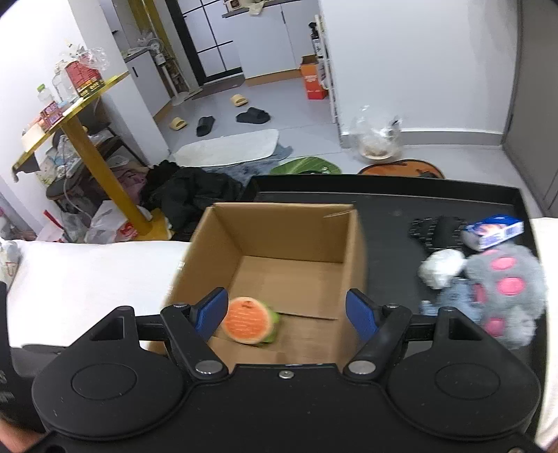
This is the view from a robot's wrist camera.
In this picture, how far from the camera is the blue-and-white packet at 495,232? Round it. Depth: 9 inches.
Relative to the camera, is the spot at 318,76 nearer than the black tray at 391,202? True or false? false
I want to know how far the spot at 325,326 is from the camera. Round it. Close to 10 inches.
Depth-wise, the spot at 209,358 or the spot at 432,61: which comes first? The spot at 209,358 sits closer.
